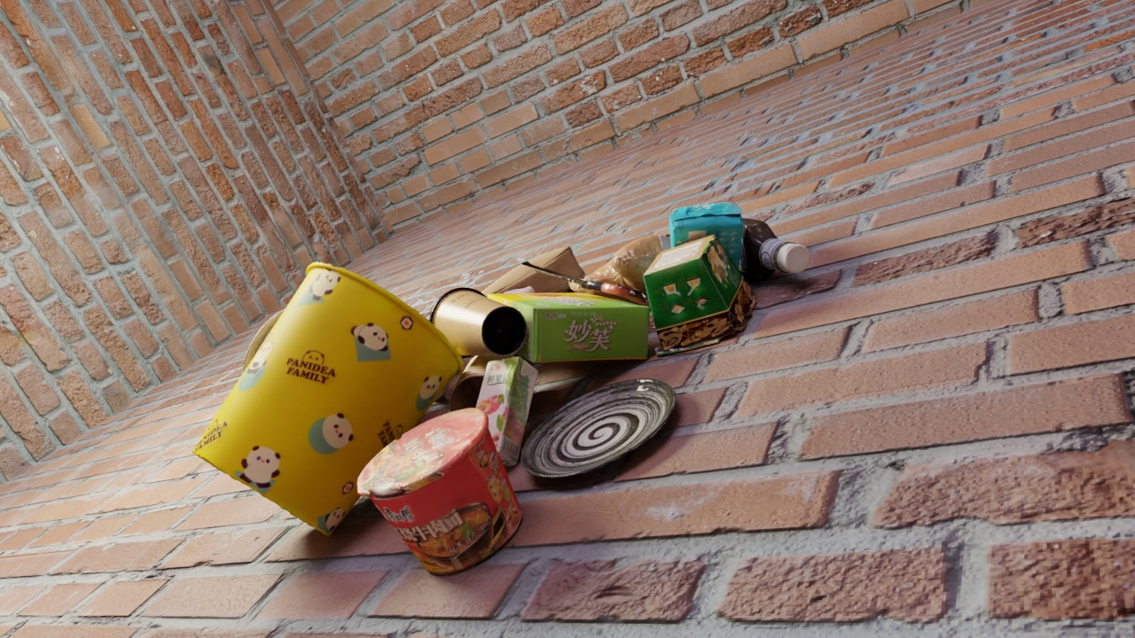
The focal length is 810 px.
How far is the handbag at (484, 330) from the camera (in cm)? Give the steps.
Edge pixels: (430, 320), (526, 321)
Physical size across the line of sight: about 14.4 cm
Apparent size = sqrt((526 - 430)^2 + (321 - 320)^2) = 96 px
Distance from the camera = focal length * physical size / apparent size = 810 * 14.4 / 96 = 121.5 cm
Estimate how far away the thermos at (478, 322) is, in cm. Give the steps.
Edge pixels: (431, 322), (526, 322)
Physical size across the line of sight: about 11.8 cm
Apparent size = 526 - 431 = 95 px
Distance from the camera = focal length * physical size / apparent size = 810 * 11.8 / 95 = 100.6 cm
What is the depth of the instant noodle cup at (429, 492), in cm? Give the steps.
Edge pixels: (407, 431), (492, 555)
Physical size across the line of sight: about 14.5 cm
Apparent size = sqrt((492 - 407)^2 + (555 - 431)^2) = 150 px
Distance from the camera = focal length * physical size / apparent size = 810 * 14.5 / 150 = 78.3 cm
